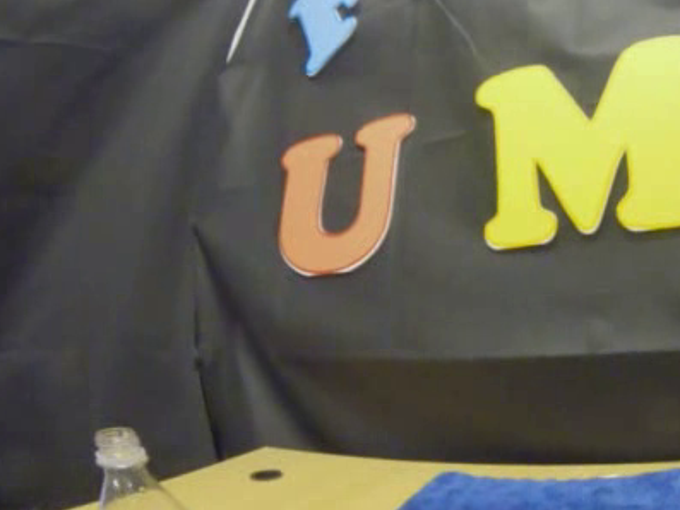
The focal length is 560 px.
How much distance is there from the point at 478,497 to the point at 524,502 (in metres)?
0.067

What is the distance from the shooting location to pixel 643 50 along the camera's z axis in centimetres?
68.6

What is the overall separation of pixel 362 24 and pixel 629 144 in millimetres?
689

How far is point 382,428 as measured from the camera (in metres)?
0.958

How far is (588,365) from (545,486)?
0.201 meters

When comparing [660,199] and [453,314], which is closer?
[660,199]

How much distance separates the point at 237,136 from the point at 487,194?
0.709m

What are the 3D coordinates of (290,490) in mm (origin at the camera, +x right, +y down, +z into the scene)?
(-107, 386, 806)

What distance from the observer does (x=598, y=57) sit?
0.737 meters

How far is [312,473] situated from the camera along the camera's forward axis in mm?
901

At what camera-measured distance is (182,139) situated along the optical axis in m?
1.327

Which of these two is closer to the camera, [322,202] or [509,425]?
[509,425]

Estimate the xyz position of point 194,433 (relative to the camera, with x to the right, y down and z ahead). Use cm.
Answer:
(-37.8, 42.6, 123.8)

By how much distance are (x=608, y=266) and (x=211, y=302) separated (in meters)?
0.880

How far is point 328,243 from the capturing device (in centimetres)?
106.2

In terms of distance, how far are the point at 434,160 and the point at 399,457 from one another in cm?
57.8

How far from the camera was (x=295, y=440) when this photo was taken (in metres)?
1.126

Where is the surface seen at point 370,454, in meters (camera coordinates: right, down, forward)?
(0.036, 0.404, 0.991)

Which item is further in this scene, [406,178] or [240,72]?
[240,72]

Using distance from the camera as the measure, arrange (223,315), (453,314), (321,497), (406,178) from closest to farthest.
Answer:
(321,497), (453,314), (406,178), (223,315)

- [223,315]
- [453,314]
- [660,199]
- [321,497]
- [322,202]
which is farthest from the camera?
[223,315]

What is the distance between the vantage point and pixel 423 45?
39.17 inches

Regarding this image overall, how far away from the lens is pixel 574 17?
0.780m
